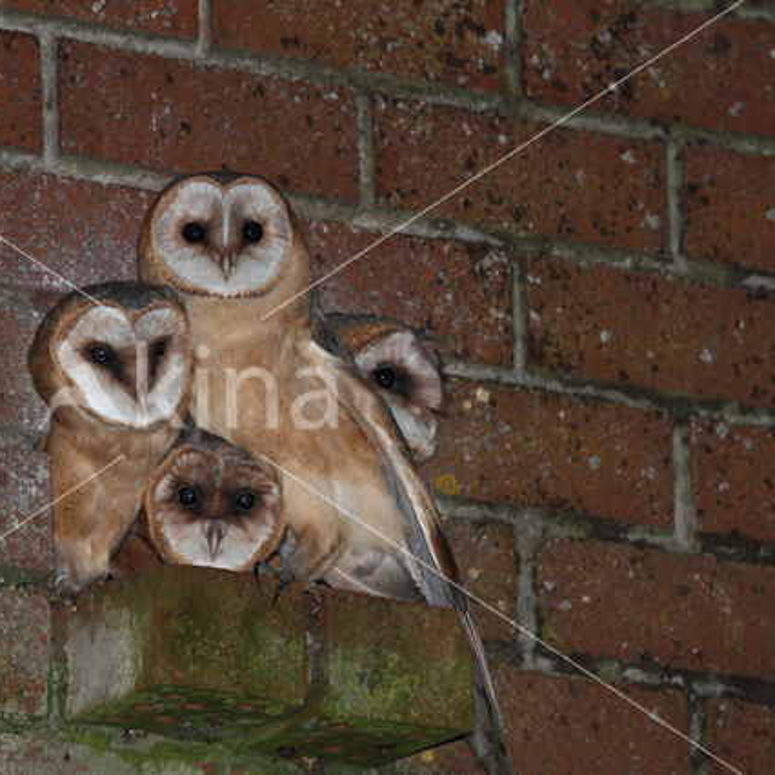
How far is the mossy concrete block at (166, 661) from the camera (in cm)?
720.6
